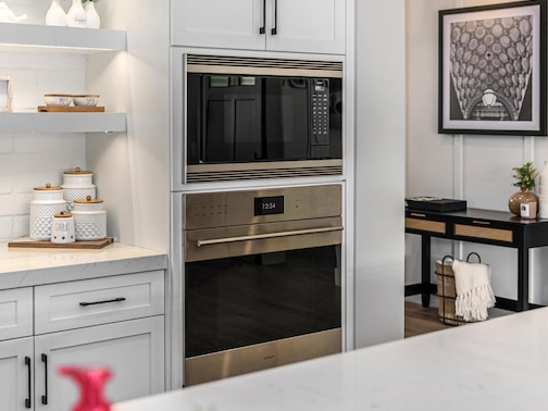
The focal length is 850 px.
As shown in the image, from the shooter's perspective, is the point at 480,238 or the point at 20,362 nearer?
the point at 20,362

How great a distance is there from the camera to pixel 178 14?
10.5 ft

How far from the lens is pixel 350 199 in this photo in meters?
3.79

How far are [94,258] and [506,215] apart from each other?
10.5 feet

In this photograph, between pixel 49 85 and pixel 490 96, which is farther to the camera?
pixel 490 96

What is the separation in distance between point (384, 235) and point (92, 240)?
1330mm

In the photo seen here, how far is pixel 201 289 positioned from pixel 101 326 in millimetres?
419

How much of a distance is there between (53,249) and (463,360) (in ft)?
6.97

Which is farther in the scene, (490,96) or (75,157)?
(490,96)

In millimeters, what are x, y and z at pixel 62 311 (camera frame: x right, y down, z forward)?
(-748, 375, 3002)

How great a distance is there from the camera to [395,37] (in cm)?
389

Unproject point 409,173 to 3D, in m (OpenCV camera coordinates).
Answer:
(1.02, -0.24, 6.44)

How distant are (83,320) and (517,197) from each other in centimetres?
330

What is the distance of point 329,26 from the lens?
12.0ft

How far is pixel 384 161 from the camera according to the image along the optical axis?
3892mm

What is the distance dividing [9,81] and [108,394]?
4.11 ft

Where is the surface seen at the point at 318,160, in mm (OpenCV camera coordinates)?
(189, -194, 3649)

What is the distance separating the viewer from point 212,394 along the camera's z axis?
4.64 feet

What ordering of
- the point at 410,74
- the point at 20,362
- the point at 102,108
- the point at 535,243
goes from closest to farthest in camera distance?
the point at 20,362, the point at 102,108, the point at 535,243, the point at 410,74

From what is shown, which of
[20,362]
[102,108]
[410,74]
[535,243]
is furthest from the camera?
[410,74]

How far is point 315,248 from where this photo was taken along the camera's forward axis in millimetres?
3664

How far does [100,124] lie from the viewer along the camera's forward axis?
334 centimetres

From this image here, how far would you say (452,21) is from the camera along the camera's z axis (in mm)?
5935
